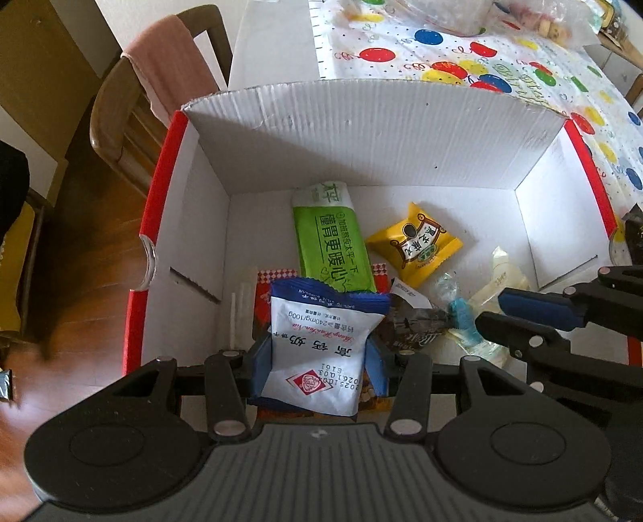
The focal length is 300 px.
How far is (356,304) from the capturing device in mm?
135

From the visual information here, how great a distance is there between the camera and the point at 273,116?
16.7cm

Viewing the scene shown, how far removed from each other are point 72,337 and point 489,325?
4.717 ft

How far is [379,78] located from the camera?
285mm

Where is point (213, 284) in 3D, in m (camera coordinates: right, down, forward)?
(-0.073, 0.012, 0.200)

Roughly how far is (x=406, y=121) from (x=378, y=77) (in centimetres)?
16.8

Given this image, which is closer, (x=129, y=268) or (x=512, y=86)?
(x=512, y=86)

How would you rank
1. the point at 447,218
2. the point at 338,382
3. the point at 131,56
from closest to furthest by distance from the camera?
1. the point at 338,382
2. the point at 447,218
3. the point at 131,56

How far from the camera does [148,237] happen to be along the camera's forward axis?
0.126m

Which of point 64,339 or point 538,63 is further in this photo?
point 64,339

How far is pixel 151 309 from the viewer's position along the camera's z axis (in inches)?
4.88

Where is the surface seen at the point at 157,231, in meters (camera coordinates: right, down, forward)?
(-0.078, -0.017, 0.131)

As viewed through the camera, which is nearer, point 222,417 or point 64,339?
point 222,417

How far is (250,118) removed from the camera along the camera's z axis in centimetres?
16.7

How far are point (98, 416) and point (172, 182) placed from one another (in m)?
0.126

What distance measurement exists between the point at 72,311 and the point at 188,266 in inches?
51.80

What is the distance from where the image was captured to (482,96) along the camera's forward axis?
14.2cm

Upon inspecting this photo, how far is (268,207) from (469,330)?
0.568 feet

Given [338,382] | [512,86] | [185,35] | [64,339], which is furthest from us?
[64,339]

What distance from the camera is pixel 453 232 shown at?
219 mm

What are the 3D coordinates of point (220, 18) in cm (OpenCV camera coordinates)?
(-20.8, -52.9, 44.9)

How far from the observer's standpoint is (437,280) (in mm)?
206

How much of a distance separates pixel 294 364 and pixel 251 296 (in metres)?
0.074
